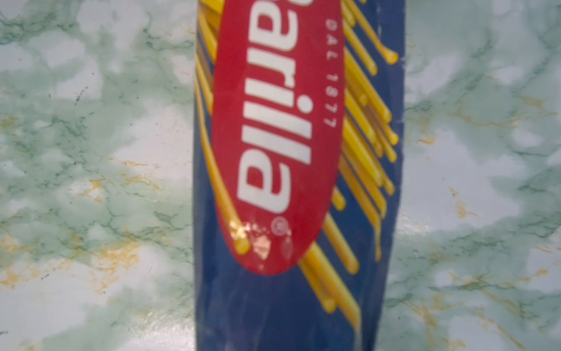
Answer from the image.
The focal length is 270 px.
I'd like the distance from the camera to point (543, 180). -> It's about 152 mm away.
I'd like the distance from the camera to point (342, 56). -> It's about 67 mm away.
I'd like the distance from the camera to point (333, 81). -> It's about 65 mm away.
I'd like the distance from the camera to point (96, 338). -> It's about 163 mm away.
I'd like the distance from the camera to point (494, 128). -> It's about 159 mm away.
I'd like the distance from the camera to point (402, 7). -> It's about 73 mm away.
